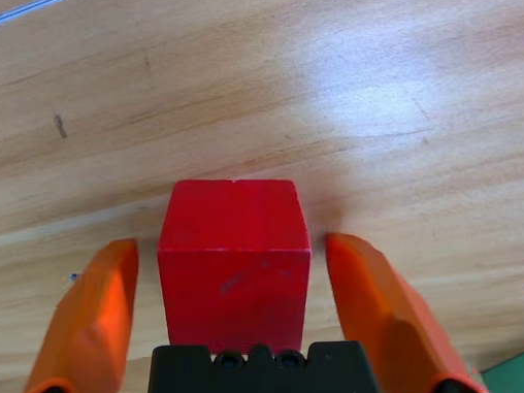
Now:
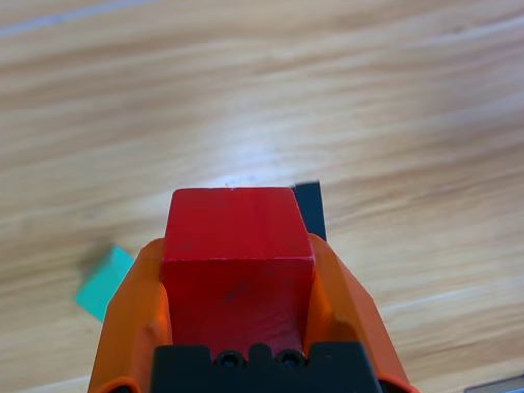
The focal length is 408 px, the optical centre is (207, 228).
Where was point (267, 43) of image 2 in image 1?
out of view
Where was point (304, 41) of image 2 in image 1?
out of view
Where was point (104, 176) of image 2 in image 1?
out of view
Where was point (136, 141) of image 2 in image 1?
out of view
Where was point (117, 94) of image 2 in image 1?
out of view
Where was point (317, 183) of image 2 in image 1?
out of view
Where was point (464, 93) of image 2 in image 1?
out of view
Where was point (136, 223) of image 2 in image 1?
out of view
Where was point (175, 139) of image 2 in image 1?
out of view
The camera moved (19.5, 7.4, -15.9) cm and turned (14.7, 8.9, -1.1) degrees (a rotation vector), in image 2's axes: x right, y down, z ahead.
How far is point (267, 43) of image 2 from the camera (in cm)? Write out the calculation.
In image 1: out of view, so can't triangulate
Estimated depth ≈ 28.9 cm
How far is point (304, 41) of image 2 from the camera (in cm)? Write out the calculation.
In image 1: out of view, so can't triangulate
Estimated depth ≈ 29.0 cm
